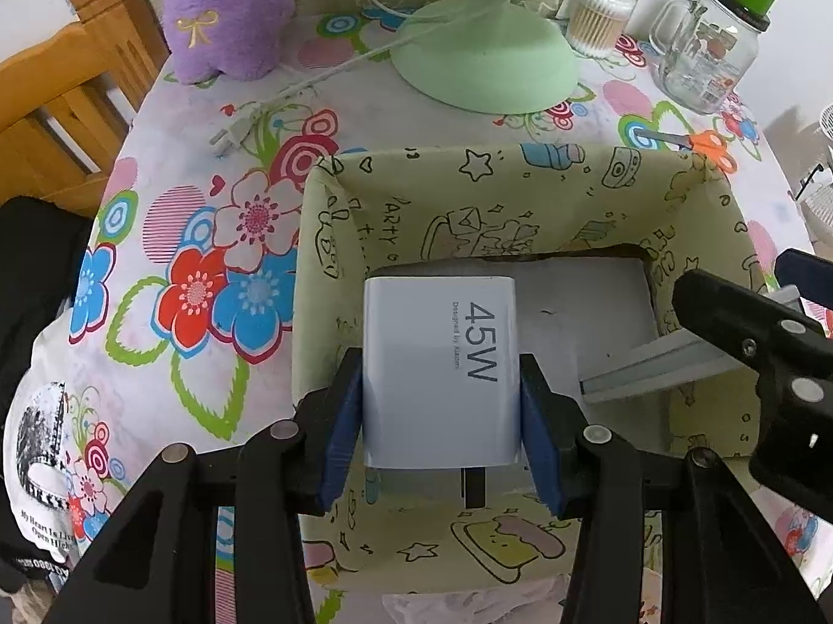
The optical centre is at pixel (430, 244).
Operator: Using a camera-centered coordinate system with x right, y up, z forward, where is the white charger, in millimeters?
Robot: (1, -24, 103)
